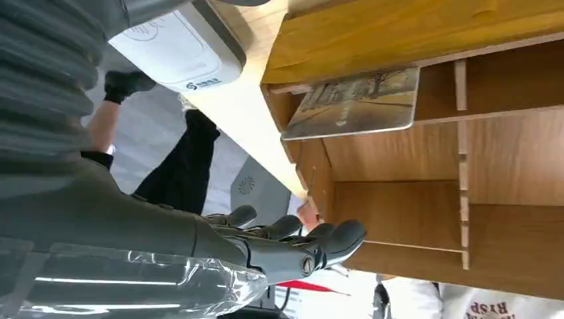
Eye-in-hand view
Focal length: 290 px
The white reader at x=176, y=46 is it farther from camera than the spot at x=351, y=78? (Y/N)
Y.
